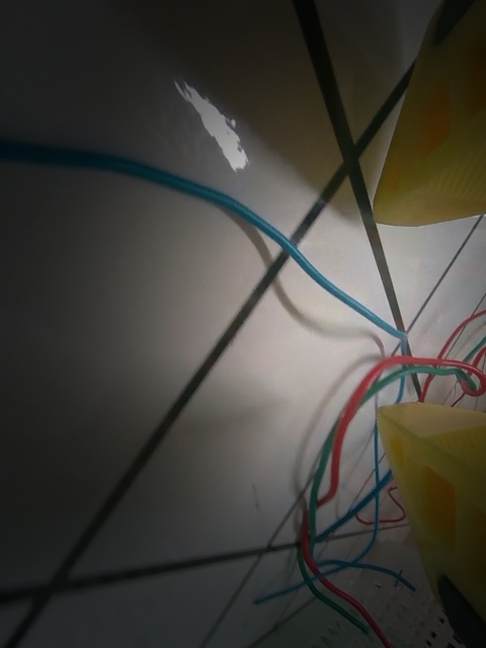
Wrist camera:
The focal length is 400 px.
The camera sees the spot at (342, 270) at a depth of 100 mm.
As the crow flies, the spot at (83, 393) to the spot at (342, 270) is 68 mm.
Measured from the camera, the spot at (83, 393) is 59 mm away.
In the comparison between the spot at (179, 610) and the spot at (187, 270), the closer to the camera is the spot at (187, 270).
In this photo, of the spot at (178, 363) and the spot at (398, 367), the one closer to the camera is the spot at (178, 363).
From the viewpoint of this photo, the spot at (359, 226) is 96 mm away.
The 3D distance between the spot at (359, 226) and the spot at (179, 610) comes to 121 mm.
